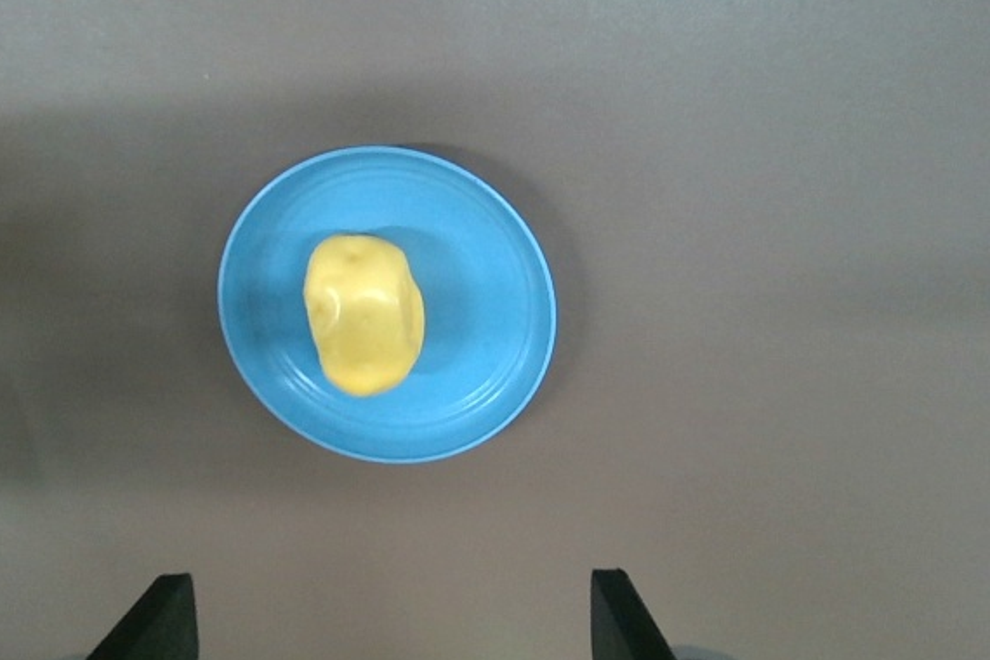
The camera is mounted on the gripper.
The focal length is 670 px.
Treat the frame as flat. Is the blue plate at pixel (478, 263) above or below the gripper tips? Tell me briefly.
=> In the frame, the blue plate at pixel (478, 263) is above the gripper tips.
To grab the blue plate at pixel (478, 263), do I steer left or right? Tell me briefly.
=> Should be right.
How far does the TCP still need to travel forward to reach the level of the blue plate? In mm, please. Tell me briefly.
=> I'd say 237 mm.
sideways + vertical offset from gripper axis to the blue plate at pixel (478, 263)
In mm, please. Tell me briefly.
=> It's 36 mm right and 77 mm up.
